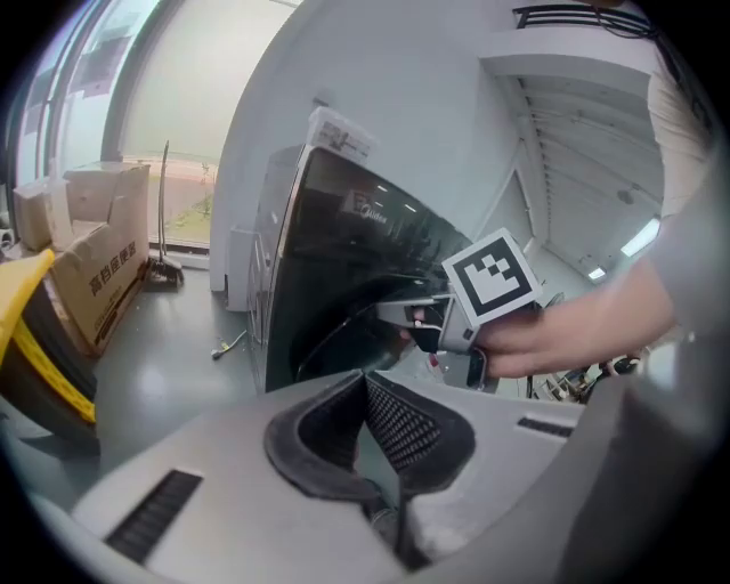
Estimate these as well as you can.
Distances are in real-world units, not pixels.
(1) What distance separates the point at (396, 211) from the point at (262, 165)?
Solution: About 866 mm apart.
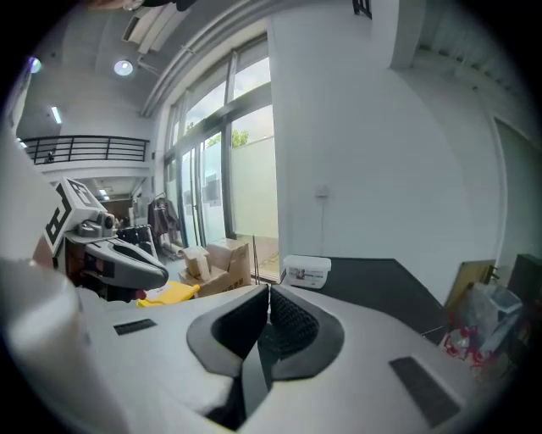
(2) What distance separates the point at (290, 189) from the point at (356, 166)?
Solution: About 558 mm apart.
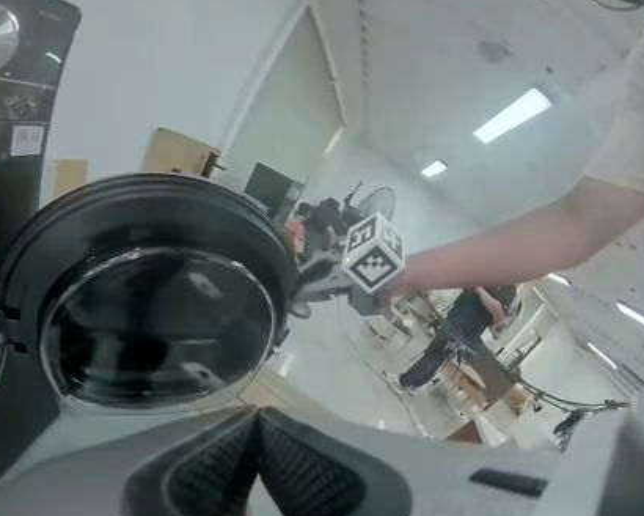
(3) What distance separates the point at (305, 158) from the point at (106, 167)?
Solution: About 3654 mm apart.
